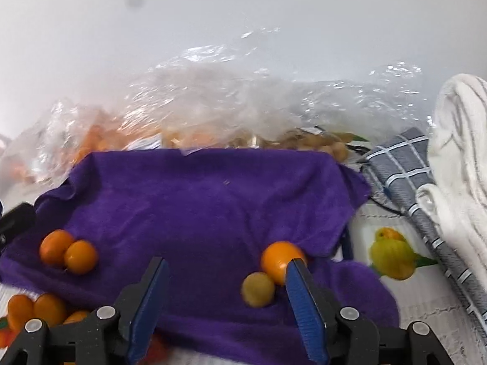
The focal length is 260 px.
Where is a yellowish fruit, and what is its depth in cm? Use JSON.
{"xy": [257, 287], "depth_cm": 17.2}
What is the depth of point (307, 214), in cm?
23.5
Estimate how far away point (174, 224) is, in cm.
25.5
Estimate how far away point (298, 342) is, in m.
0.127
